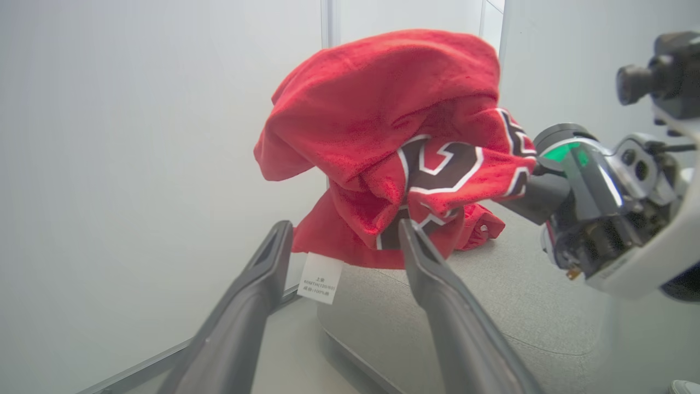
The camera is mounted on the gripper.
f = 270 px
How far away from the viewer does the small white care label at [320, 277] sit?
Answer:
Along the camera's viewing axis, the small white care label at [320, 277] is 16.7cm out.
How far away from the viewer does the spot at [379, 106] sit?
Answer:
Along the camera's viewing axis, the spot at [379, 106] is 12.9cm out.
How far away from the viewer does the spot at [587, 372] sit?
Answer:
Along the camera's viewing axis, the spot at [587, 372] is 31.6cm out.
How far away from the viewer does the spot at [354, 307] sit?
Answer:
Along the camera's viewing axis, the spot at [354, 307] is 54.9cm out.
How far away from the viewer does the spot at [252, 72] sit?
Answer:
Along the camera's viewing axis, the spot at [252, 72] is 64.7cm out.
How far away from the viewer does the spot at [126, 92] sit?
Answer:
Along the camera's viewing axis, the spot at [126, 92] is 48.2cm out.
